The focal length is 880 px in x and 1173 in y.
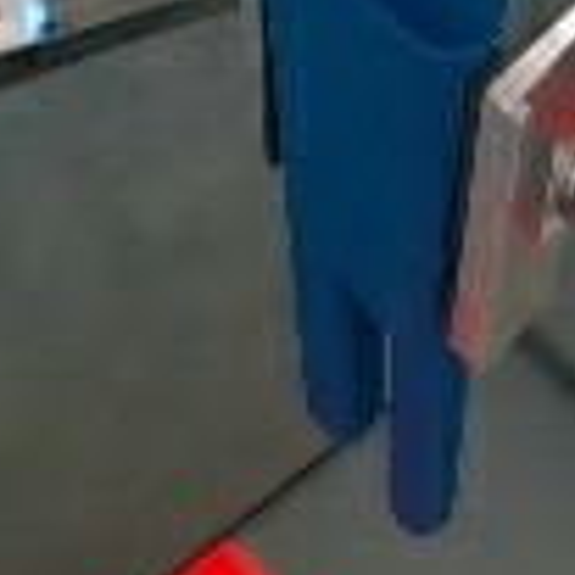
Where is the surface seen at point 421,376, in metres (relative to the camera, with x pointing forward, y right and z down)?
(0.147, 0.023, 0.011)

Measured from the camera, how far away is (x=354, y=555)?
503mm

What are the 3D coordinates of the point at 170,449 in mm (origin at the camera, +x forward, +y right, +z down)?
(477, -63, 67)

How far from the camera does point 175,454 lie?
0.479 m

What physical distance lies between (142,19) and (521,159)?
1.413 ft

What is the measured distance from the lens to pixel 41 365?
0.439 meters

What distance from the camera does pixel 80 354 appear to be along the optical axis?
1.481ft

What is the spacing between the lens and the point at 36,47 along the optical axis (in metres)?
0.458

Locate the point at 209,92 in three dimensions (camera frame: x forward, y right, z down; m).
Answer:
(0.513, -0.044, -0.083)

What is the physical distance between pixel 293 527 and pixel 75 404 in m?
0.141

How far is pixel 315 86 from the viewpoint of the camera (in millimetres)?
132

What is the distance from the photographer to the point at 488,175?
109mm

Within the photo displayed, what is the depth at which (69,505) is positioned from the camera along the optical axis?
17.37 inches

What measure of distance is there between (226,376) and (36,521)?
0.405 ft

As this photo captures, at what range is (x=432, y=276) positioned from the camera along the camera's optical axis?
0.425ft

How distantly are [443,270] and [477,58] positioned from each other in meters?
0.029

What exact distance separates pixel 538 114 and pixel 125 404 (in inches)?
15.09
